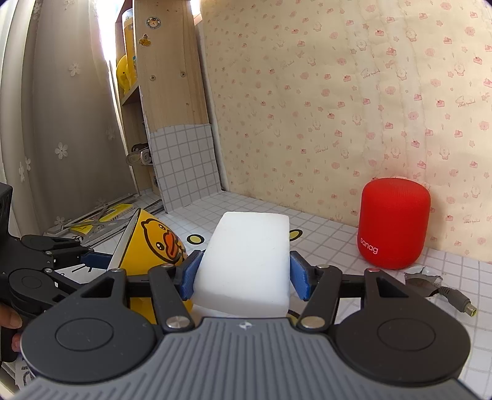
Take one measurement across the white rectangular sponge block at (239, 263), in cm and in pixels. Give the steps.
True span ≈ 5.0 cm
Endpoints: (200, 262), (289, 266)
Span in pixels = √((289 − 200)² + (266 − 262)²) = 89 px
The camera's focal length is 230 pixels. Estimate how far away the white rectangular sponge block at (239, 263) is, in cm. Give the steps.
Depth = focal length × true span ÷ span in pixels = 230 × 5.0 ÷ 89 = 12.9 cm
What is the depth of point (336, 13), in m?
0.18
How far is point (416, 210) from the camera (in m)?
0.17
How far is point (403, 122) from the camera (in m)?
0.19
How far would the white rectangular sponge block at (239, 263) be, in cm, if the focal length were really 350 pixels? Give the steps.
Depth = focal length × true span ÷ span in pixels = 350 × 5.0 ÷ 89 = 19.7 cm
